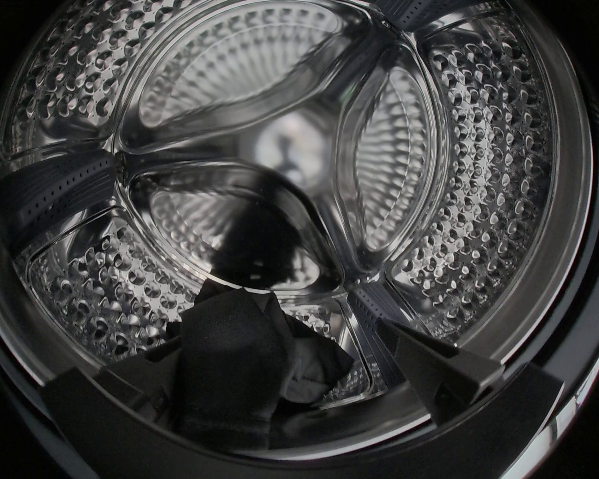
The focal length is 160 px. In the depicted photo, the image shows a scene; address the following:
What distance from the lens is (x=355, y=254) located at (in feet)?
0.86

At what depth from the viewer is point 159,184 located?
17.2 cm

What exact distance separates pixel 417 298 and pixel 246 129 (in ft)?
1.04

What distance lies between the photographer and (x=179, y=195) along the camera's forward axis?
187 millimetres

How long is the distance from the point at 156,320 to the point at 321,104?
31.5 cm

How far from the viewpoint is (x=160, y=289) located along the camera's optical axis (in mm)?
180

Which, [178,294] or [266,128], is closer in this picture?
[266,128]

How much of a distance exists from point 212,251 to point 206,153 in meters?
0.15

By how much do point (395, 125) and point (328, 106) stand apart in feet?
0.38

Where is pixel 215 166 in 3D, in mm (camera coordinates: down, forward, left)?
(-84, 165, 96)

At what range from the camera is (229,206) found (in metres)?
0.20

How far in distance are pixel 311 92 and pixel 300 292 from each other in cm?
30.2

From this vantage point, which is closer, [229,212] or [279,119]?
[279,119]

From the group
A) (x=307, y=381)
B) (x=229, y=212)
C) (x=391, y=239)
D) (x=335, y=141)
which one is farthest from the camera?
(x=391, y=239)

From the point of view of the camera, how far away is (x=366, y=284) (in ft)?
0.88

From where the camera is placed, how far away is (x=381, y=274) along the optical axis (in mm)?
283

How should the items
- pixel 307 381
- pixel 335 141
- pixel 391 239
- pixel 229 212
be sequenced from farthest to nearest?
pixel 391 239, pixel 229 212, pixel 335 141, pixel 307 381

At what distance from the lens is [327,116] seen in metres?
0.15

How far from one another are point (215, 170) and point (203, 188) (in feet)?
0.10

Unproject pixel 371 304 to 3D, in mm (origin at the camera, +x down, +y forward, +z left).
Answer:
(92, 212, -102)

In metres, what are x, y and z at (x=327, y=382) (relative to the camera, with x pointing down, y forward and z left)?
(0.152, 0.138, -0.030)

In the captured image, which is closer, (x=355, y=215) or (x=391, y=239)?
(x=355, y=215)

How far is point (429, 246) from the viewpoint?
0.23 m
